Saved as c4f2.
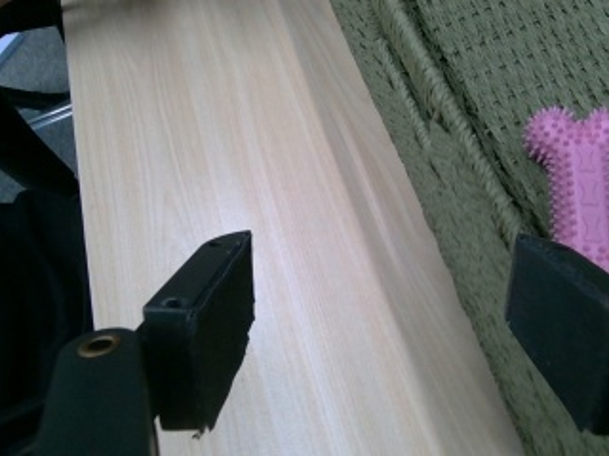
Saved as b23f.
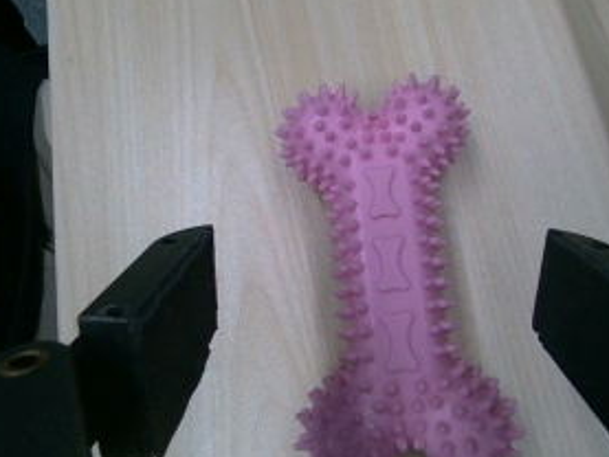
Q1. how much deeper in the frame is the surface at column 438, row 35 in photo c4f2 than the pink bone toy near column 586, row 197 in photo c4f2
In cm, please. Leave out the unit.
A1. 9.2

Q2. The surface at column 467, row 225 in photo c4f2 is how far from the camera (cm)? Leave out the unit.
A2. 24.5

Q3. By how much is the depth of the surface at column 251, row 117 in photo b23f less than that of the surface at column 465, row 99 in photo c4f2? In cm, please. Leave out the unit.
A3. 10.3

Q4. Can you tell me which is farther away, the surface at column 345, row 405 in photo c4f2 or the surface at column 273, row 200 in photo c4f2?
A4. surface at column 273, row 200 in photo c4f2

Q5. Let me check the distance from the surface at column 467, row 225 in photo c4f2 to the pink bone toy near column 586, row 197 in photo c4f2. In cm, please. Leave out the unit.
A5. 6.6

